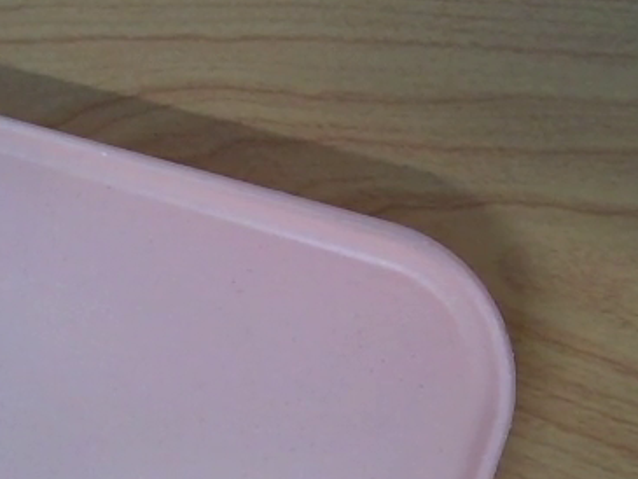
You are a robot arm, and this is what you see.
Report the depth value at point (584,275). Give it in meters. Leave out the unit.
0.148

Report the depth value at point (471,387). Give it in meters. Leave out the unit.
0.151

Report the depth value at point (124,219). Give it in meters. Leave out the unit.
0.181

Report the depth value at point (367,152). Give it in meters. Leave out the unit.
0.165

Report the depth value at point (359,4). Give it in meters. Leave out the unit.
0.169

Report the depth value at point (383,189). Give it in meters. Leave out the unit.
0.163

